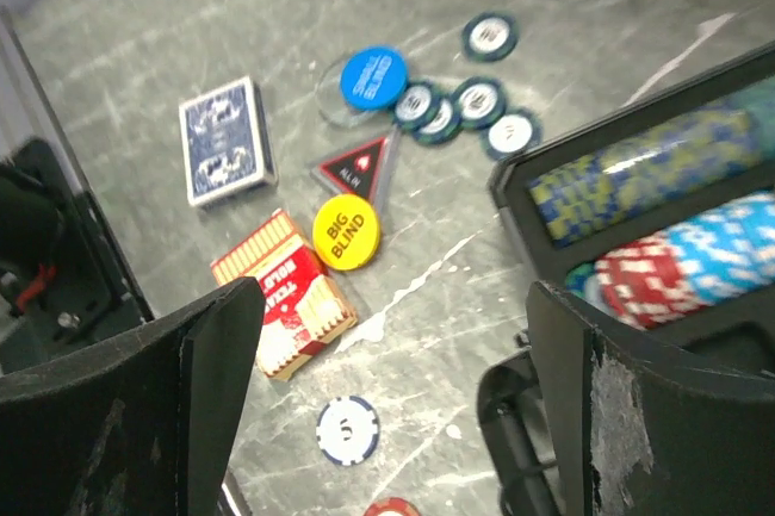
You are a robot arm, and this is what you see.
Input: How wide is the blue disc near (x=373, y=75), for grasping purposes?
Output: approx. 5.0 centimeters
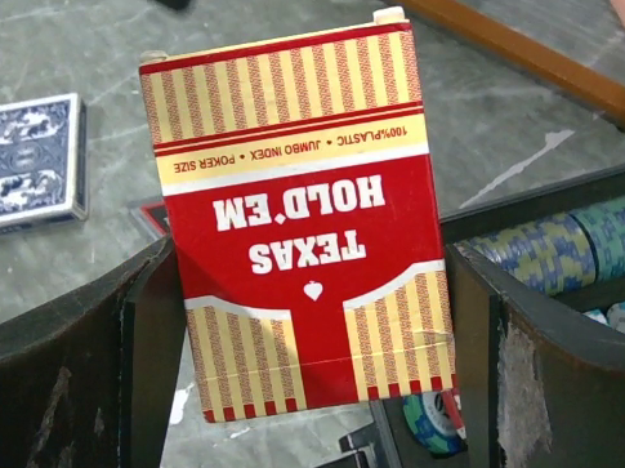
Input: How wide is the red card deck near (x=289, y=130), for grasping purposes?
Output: approx. 6.3 centimeters
